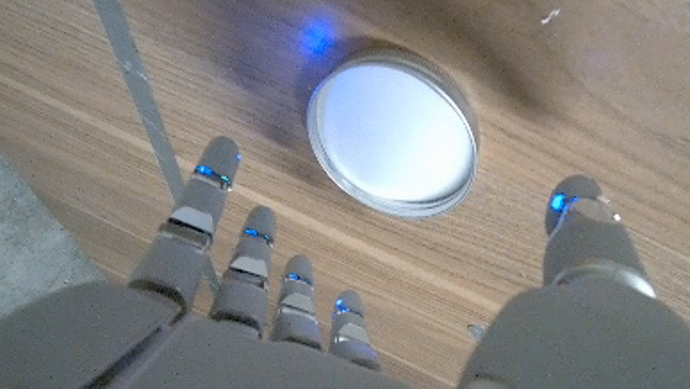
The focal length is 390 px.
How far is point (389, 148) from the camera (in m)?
0.190
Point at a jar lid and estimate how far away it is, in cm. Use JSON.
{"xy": [393, 134], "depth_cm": 18.3}
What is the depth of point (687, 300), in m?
0.205
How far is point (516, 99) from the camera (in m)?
0.156
